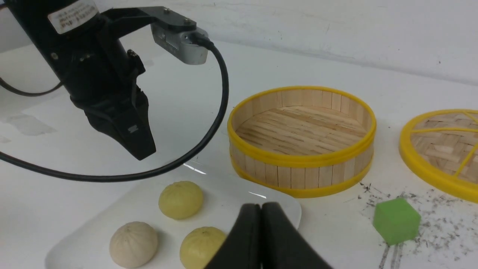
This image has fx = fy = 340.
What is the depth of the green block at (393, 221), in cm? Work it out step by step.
Physical span ≈ 5.1 cm
Edge pixels: (374, 227), (419, 214)
Apparent span = sqrt((419 - 374)^2 + (227 - 214)^2) = 47 px
Depth = focal length * physical span / apparent span = 340 * 5.1 / 47 = 36.9 cm
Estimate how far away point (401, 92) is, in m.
0.690
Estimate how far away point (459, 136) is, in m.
0.484
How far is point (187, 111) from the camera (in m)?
0.702
